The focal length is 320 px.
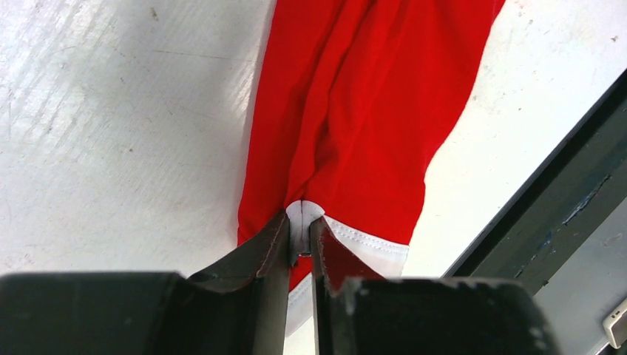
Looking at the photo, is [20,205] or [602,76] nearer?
[20,205]

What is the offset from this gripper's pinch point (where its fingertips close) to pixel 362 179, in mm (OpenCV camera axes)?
(29, -18, 2)

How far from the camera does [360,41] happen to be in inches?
5.14

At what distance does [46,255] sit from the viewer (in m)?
0.133

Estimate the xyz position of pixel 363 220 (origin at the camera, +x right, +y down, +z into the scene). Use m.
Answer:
(0.025, 0.019, 0.158)

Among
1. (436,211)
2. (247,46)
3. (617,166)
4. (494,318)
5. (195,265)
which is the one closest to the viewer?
(494,318)

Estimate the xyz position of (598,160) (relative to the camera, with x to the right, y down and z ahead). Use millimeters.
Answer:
(257, -19, 283)

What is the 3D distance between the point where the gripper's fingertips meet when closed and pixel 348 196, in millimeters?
25

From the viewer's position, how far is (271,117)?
5.24 inches

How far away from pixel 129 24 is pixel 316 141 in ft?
0.265

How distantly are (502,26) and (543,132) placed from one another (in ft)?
0.331

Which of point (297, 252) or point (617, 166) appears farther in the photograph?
point (617, 166)

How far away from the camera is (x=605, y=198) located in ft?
1.041

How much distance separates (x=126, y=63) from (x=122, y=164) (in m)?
0.040

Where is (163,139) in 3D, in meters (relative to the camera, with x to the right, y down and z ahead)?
(-0.062, -0.017, 0.132)

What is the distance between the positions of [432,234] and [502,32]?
0.447ft

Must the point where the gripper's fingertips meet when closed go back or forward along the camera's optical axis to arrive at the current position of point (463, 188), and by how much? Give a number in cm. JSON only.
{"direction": "forward", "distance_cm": 7.6}

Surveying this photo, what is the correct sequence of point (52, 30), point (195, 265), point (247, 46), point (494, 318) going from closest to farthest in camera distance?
point (494, 318) → point (52, 30) → point (247, 46) → point (195, 265)

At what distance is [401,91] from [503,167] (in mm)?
137

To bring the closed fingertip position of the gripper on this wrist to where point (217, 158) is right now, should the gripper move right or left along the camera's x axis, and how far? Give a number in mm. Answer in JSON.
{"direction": "left", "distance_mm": 37}

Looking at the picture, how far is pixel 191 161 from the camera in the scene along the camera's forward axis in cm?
14.1

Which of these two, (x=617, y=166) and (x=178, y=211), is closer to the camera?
(x=178, y=211)

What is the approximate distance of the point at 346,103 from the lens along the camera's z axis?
0.134 metres

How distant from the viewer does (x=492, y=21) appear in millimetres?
163

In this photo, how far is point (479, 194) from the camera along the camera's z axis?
236 mm

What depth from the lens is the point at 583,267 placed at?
37.9 cm

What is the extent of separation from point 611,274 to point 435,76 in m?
0.482
